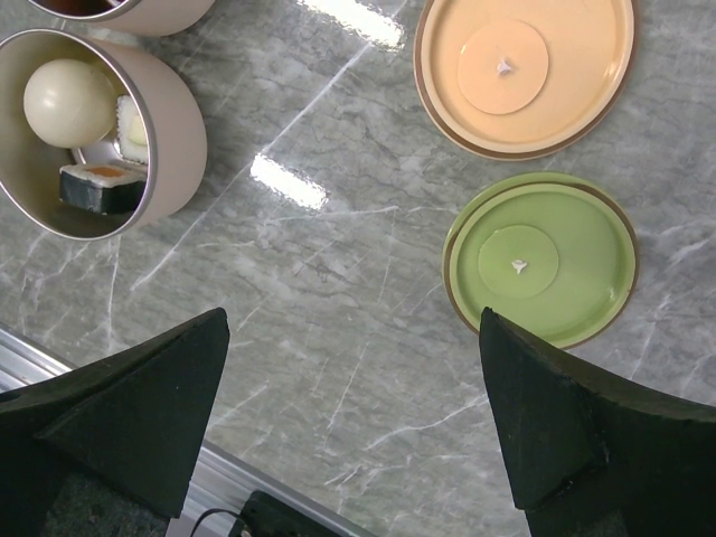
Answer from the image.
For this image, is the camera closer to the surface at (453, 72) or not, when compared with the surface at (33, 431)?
no
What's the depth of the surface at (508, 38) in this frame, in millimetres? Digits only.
231
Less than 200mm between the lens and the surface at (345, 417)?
no
